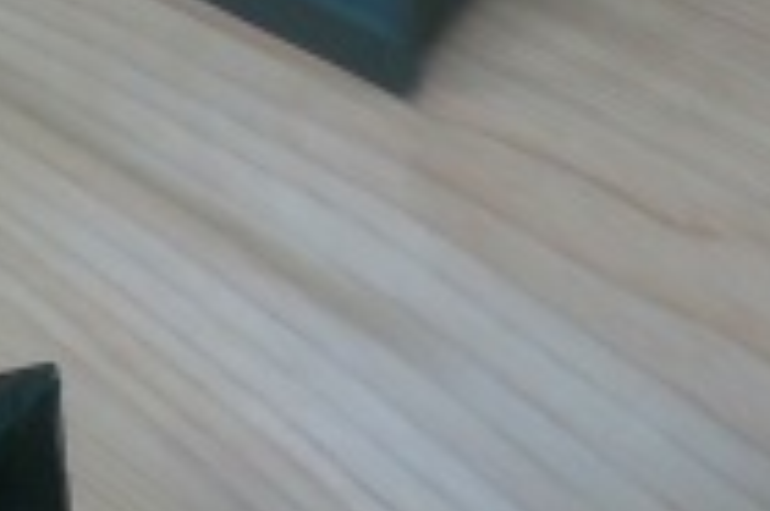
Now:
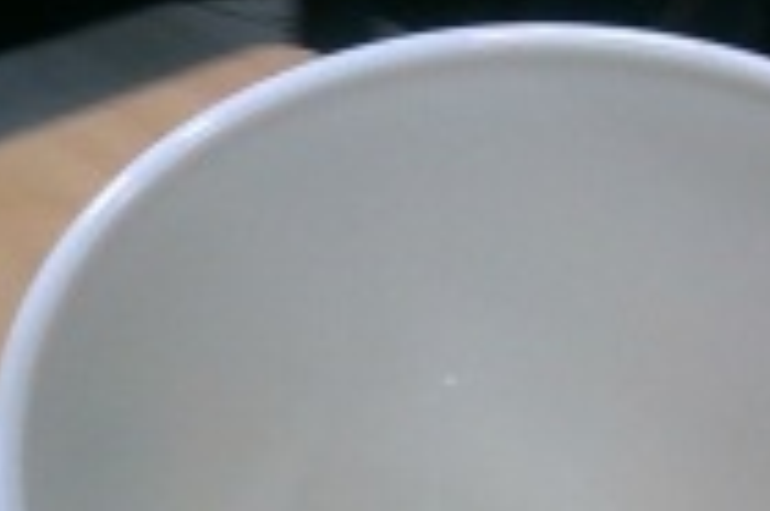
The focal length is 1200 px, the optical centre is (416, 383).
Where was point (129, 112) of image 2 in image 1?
out of view
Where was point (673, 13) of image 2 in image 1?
out of view
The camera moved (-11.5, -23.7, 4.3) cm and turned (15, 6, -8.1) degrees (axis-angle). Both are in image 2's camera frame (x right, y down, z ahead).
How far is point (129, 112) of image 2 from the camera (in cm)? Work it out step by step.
Same point in image 1: out of view, so can't triangulate
Depth ~ 53.7 cm
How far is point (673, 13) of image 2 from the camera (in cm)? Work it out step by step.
Same point in image 1: out of view, so can't triangulate
Depth ~ 144.8 cm
